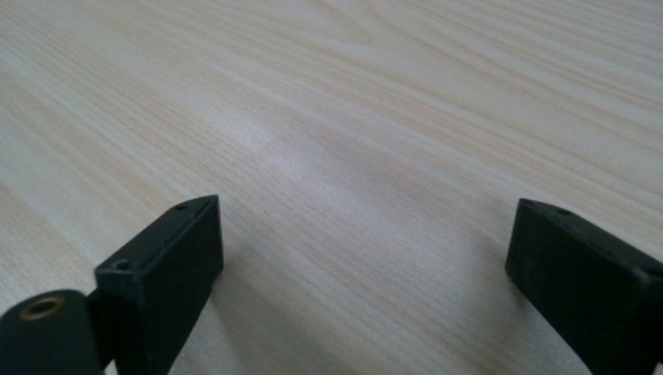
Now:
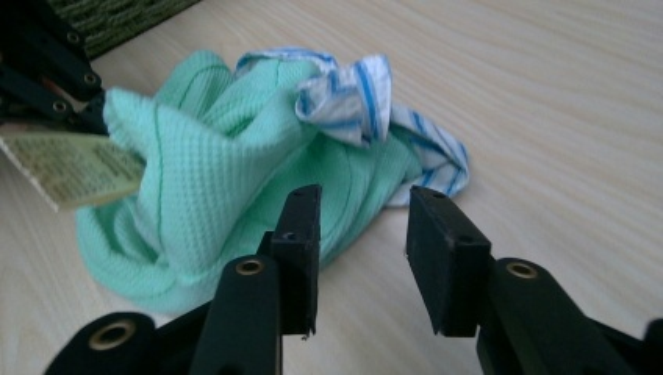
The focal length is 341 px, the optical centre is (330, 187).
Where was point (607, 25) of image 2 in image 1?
out of view
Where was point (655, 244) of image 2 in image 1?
out of view
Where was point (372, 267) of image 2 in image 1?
[231, 30]
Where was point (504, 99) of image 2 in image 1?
out of view
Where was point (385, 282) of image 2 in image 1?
[244, 38]
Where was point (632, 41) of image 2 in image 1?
out of view
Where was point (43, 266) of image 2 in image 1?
out of view
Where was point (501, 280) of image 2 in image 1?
on the gripper
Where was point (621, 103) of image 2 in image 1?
out of view
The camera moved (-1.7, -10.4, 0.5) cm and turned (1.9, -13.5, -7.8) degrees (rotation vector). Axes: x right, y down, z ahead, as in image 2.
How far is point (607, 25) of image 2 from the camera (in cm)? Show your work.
Match in image 1: out of view, so can't triangulate
Depth by eye ≈ 21.2 cm
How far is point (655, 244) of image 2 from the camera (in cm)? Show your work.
Match in image 1: out of view, so can't triangulate
Depth by eye ≈ 14.3 cm
